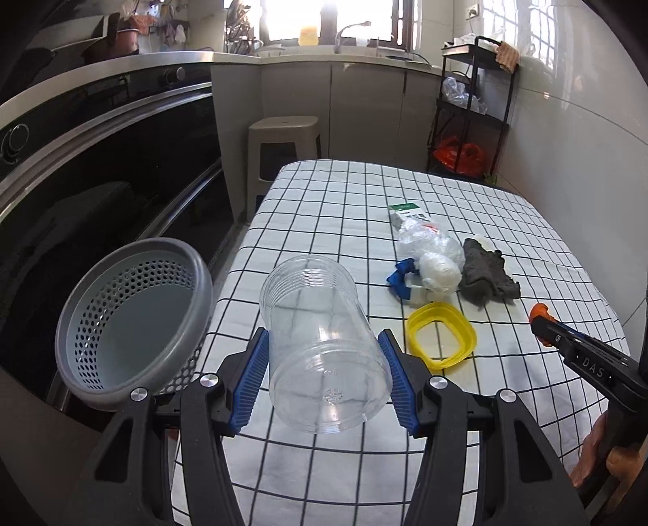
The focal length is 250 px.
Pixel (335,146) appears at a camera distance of one thousand one hundred seventy-two millimetres.
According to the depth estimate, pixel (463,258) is two hundred seventy-three millimetres from the camera.
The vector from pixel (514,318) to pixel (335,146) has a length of one thousand one hundred seventy-seven millimetres.
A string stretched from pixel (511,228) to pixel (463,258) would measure two hundred sixty-four millimetres.
